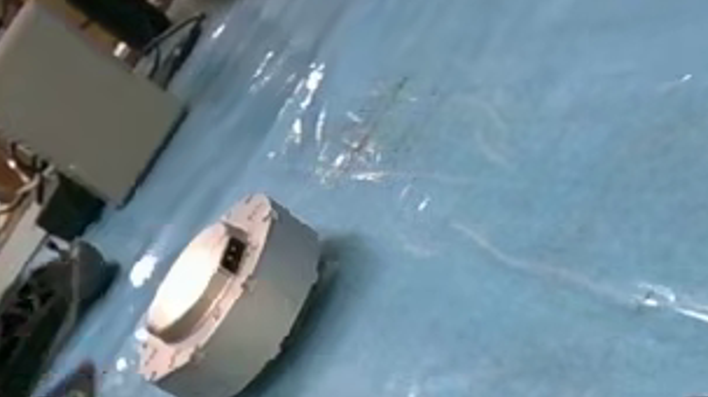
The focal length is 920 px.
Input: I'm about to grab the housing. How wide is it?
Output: 3.2 in
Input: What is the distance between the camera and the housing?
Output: 13.1 in
